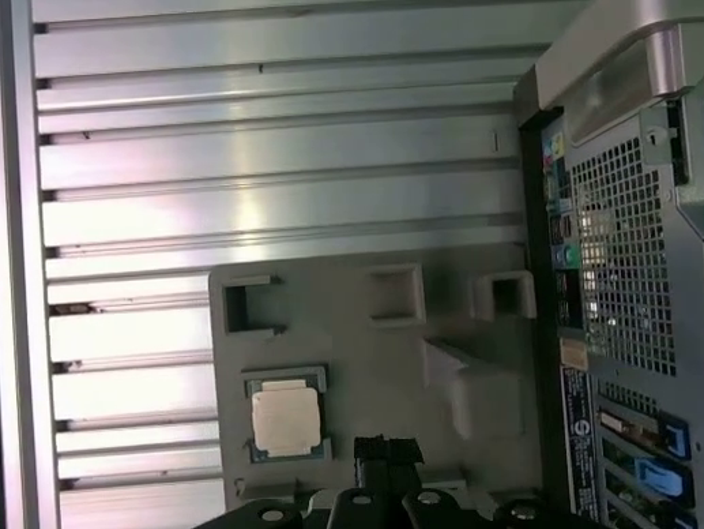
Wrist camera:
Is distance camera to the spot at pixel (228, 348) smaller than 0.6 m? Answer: yes
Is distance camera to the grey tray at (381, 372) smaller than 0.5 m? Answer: yes
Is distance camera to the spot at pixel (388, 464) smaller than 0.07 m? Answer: no
